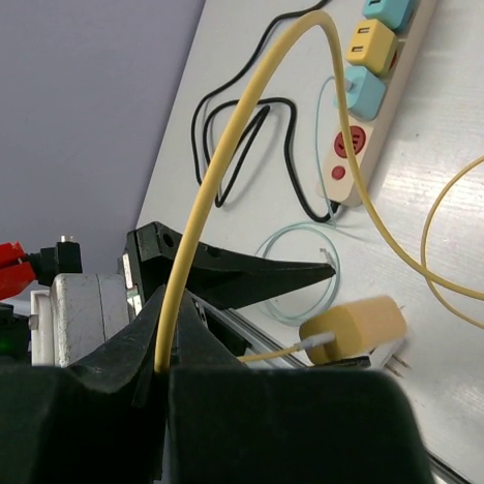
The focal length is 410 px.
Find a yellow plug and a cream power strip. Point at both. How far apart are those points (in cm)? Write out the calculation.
Yellow plug: pixel (363, 325), depth ≈ 22.2 cm
Cream power strip: pixel (368, 133), depth ≈ 43.4 cm
Difference across the image ≈ 19.1 cm
Depth difference = 43.4 - 22.2 = 21.2 cm
Total distance = sqrt(difference across the image^2 + depth difference^2) = sqrt(19.1^2 + 21.2^2) = 28.5 cm
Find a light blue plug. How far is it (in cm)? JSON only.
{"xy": [398, 20], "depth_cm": 40.1}
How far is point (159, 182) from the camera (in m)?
0.809
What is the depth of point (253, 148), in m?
0.611
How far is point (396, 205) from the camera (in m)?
0.427
